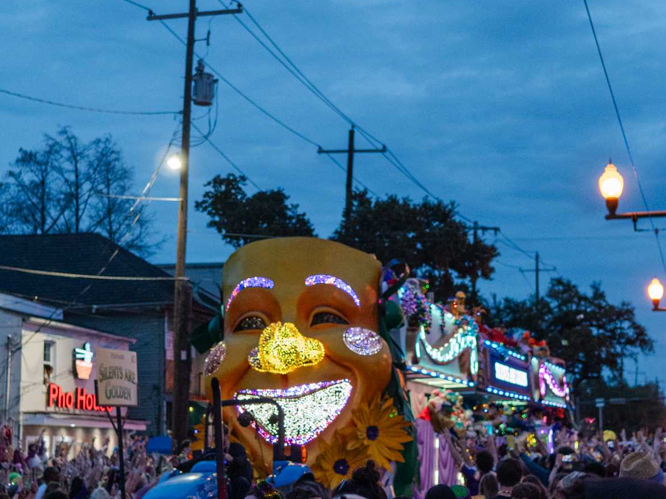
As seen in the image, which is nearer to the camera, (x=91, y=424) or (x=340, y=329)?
(x=340, y=329)

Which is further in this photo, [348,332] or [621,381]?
[621,381]

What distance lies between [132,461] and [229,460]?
4805mm

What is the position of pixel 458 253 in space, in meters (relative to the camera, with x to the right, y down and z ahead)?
(4.10, 0.13, 40.96)

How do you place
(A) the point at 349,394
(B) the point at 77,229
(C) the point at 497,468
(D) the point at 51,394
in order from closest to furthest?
(C) the point at 497,468, (A) the point at 349,394, (D) the point at 51,394, (B) the point at 77,229

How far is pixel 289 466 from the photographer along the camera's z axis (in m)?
11.7

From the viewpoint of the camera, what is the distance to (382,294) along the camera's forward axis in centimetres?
1709

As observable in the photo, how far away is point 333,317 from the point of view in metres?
16.4

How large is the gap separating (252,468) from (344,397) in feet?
6.32

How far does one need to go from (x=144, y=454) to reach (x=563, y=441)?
44.1 feet

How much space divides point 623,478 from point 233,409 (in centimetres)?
1277

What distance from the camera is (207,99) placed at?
26344mm

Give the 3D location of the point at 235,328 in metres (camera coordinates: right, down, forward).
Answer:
(-1.28, 1.05, 16.56)

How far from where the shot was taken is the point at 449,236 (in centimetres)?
4086

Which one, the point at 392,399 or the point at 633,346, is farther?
the point at 633,346

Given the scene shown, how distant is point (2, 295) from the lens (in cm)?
3364

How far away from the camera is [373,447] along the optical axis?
15.2m

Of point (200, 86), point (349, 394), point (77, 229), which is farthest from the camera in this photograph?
point (77, 229)

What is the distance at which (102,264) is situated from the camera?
133ft

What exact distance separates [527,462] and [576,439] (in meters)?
15.8

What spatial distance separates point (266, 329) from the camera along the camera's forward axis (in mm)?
15935

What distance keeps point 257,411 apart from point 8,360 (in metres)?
19.5

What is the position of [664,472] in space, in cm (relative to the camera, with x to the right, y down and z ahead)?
(243, 164, 915)
